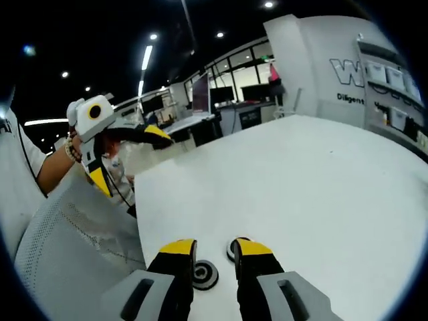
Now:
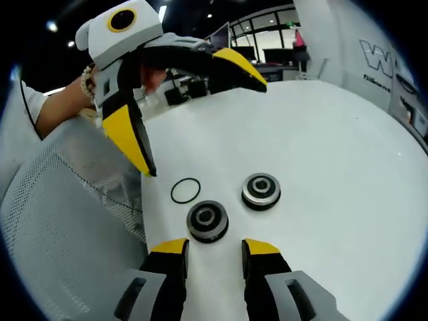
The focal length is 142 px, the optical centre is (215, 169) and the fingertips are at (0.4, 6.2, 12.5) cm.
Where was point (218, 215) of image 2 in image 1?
[210, 270]
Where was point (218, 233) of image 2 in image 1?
[211, 283]
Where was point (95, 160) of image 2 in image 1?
[92, 214]
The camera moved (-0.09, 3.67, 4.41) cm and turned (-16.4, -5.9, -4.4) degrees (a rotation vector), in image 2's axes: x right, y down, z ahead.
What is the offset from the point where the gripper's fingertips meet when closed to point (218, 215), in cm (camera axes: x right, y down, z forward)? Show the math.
Match in image 1: (210, 270)
Lens distortion: too large to triangulate
Estimated depth ≈ 13.2 cm
Right of the camera = (x − centre x) × depth / focal length = (218 − 215) × 13.2 / 142 = 0.3 cm
Down from the camera = (y − centre y) × depth / focal length = (215 − 169) × 13.2 / 142 = 4.3 cm
From the fingertips = (right, down, depth) − fingertips = (0.3, 4.3, 13.2) − (0.4, 6.2, 12.5) = (-0.1, -1.9, 0.7) cm
Is that point where the fingertips would close? maybe
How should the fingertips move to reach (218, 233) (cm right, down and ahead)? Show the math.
Match in image 1: (211, 283)
Lens distortion: too large to triangulate
Estimated depth ≈ 12.2 cm
Right of the camera ≈ 0.2 cm
Down from the camera ≈ 5.9 cm
From the fingertips = (right, down, depth) − fingertips = (0.2, 5.9, 12.2) − (0.4, 6.2, 12.5) = (-0.2, -0.3, -0.3) cm
Is that point where the fingertips would close? yes
